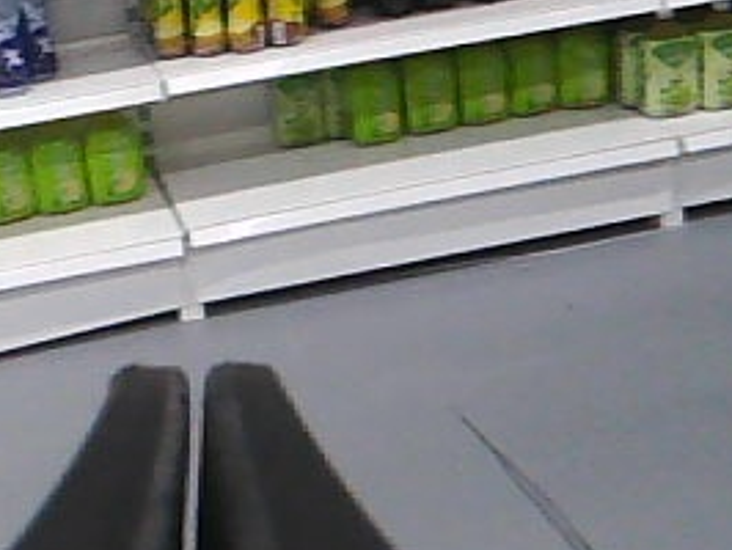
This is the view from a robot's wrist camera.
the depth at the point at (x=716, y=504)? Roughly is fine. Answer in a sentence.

From where the picture was taken, the point at (x=716, y=504) is about 6 feet away.

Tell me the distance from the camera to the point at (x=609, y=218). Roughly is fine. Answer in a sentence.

Measured from the camera, the point at (x=609, y=218) is 8 feet away.

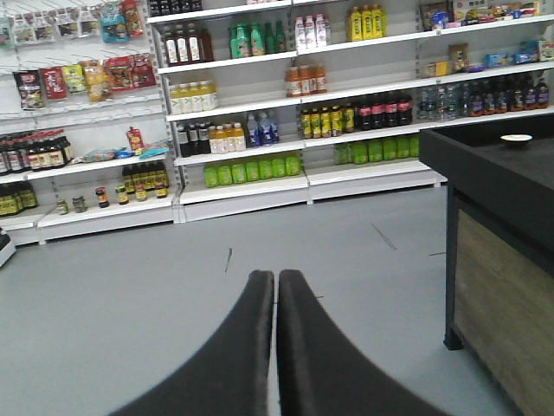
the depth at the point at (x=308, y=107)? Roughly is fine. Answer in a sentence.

From where the picture was taken, the point at (x=308, y=107) is about 10 feet away.

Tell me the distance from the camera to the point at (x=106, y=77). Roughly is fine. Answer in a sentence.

Measured from the camera, the point at (x=106, y=77) is 10 feet away.

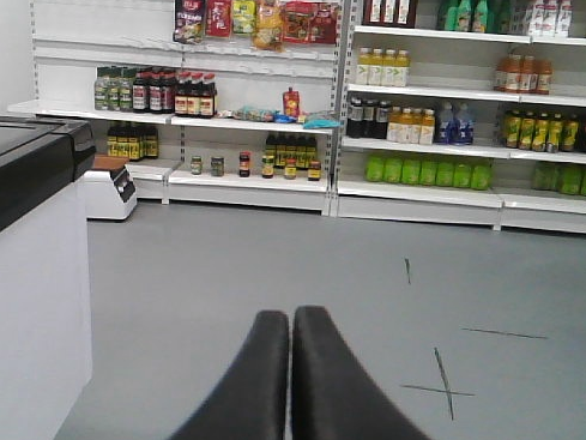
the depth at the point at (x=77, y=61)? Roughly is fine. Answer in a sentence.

From where the picture was taken, the point at (x=77, y=61) is about 11 feet away.

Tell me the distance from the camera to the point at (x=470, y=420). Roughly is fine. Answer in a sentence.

Measured from the camera, the point at (x=470, y=420) is 5 feet away.

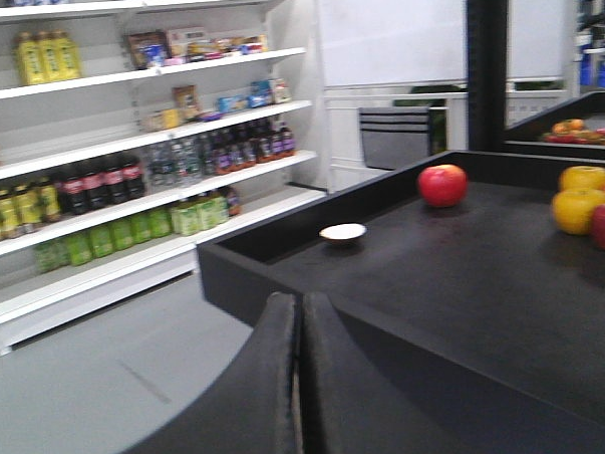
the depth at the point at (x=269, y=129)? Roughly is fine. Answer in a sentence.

From where the picture was taken, the point at (x=269, y=129) is about 10 feet away.

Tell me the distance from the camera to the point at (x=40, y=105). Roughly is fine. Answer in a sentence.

Measured from the camera, the point at (x=40, y=105) is 8 feet away.

